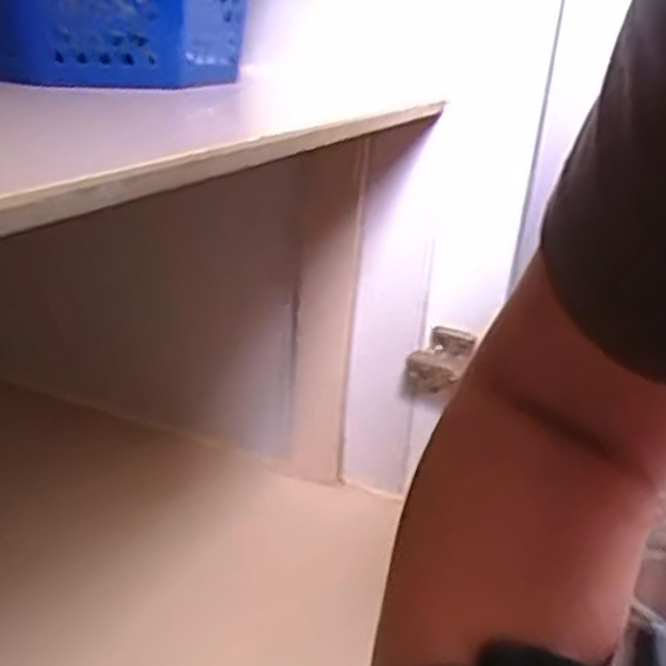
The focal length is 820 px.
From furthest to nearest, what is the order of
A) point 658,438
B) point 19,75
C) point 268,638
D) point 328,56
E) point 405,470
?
point 405,470 → point 328,56 → point 268,638 → point 19,75 → point 658,438

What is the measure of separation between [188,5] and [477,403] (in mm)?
250

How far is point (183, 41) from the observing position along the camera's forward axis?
427 millimetres

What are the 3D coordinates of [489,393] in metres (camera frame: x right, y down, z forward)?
(0.056, 0.022, 0.294)

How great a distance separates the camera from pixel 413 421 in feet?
1.90

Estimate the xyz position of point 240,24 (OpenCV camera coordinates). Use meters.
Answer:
(-0.050, -0.162, 0.461)

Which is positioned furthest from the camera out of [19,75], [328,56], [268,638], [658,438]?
[328,56]

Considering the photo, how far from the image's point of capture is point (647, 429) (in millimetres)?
299

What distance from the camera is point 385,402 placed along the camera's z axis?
585mm

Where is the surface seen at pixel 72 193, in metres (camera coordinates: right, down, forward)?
(-0.070, -0.037, 0.224)

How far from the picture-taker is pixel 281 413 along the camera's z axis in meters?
0.60

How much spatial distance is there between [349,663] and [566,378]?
22.4 cm

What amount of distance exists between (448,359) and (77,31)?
0.946 feet

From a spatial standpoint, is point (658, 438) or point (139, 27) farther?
point (139, 27)

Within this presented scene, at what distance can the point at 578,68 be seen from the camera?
0.47 m

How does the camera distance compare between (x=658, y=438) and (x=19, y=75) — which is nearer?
(x=658, y=438)

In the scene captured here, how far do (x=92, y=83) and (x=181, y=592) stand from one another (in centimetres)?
27.7

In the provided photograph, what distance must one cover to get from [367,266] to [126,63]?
0.20 meters

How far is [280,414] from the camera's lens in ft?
1.97

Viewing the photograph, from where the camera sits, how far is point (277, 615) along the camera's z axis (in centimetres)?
46.0

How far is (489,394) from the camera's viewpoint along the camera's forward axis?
0.966 feet
